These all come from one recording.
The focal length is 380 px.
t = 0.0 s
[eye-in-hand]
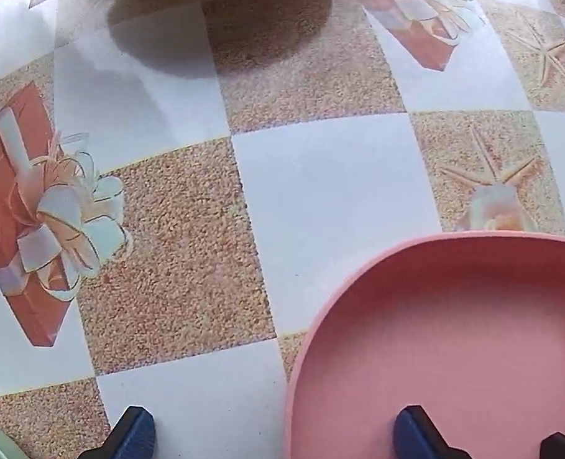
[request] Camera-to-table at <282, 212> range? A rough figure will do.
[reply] Roughly 0.12 meters
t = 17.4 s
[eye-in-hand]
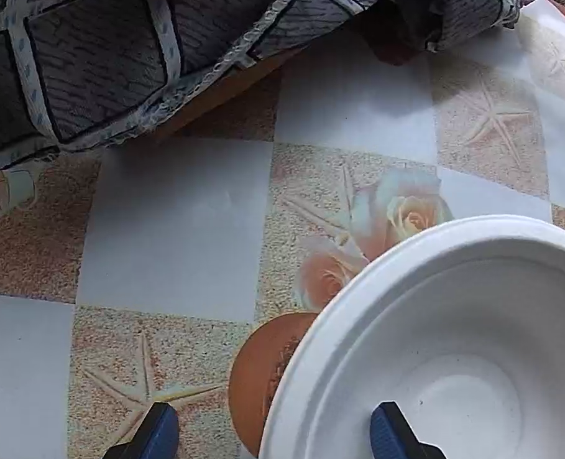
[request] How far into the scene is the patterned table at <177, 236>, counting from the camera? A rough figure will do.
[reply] Roughly 0.12 meters
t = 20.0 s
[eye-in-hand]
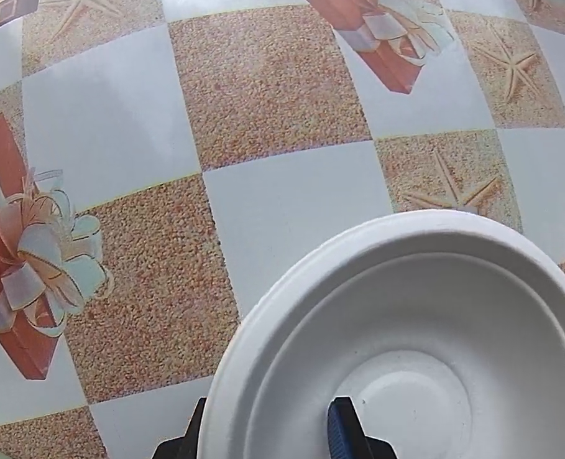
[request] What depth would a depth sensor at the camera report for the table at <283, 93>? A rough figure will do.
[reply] Roughly 0.13 meters
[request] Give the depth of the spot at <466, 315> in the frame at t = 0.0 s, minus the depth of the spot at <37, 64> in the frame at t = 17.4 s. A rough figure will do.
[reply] 0.04 meters
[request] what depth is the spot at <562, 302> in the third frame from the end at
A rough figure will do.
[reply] Roughly 0.11 meters
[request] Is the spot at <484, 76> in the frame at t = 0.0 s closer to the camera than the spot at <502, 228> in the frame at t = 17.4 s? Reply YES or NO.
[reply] NO
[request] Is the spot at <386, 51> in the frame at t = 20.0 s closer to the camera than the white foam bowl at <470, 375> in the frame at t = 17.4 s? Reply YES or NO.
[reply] NO
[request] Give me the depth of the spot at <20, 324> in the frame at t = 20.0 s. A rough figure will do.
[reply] Roughly 0.11 meters
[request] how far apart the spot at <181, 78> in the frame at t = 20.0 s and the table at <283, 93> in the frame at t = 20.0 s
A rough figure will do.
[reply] Roughly 0.04 meters
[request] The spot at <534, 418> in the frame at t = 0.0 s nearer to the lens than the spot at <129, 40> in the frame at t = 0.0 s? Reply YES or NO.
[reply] YES
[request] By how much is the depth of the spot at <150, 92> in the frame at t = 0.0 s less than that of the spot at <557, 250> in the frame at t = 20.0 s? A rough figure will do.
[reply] 0.02 meters
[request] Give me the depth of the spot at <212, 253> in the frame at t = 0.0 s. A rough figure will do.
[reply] Roughly 0.12 meters
